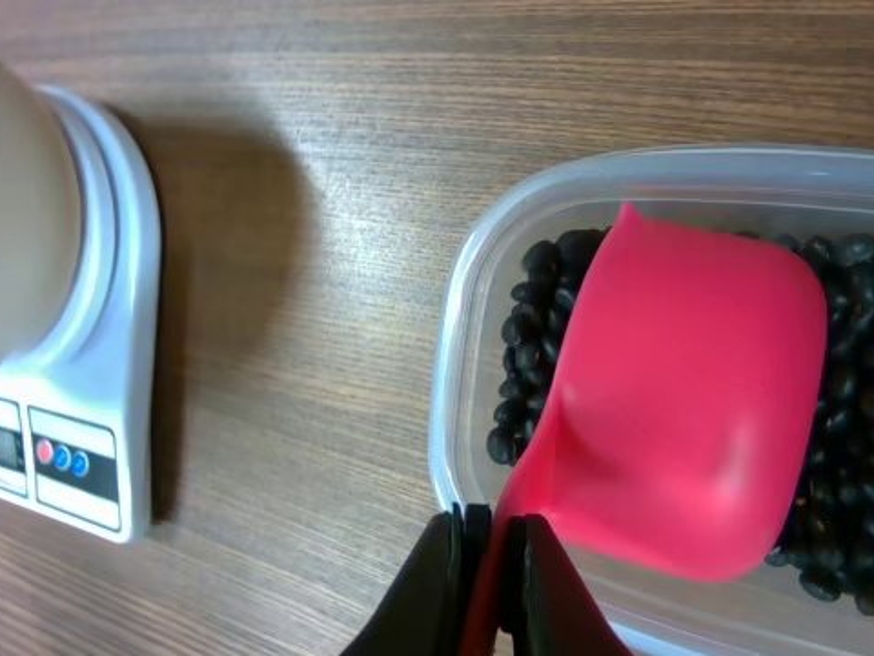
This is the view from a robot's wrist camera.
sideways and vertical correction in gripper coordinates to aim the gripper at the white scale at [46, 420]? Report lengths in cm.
It's 22.9 cm left and 9.7 cm down.
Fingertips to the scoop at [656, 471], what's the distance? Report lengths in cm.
About 4.6 cm.
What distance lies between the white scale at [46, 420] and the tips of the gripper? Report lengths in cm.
Close to 30.7 cm.
